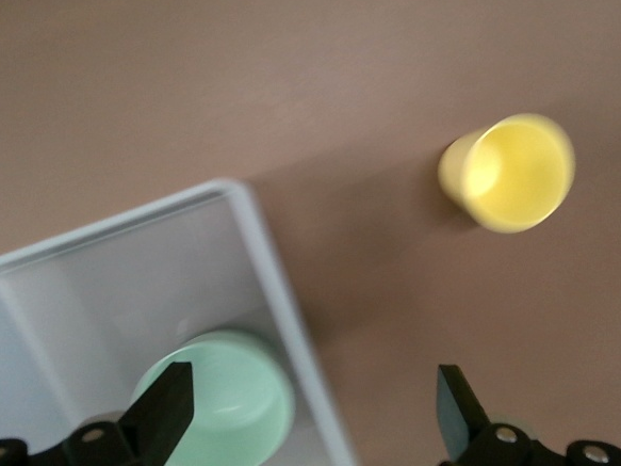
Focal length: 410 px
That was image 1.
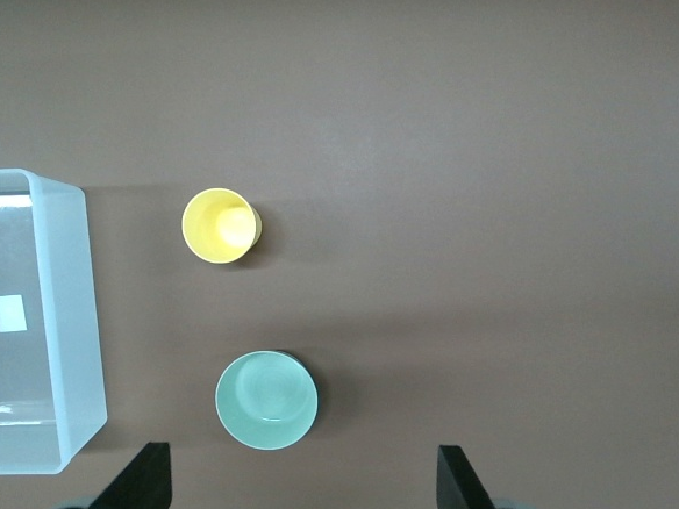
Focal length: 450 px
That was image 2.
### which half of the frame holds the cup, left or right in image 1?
right

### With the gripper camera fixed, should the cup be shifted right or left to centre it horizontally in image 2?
right

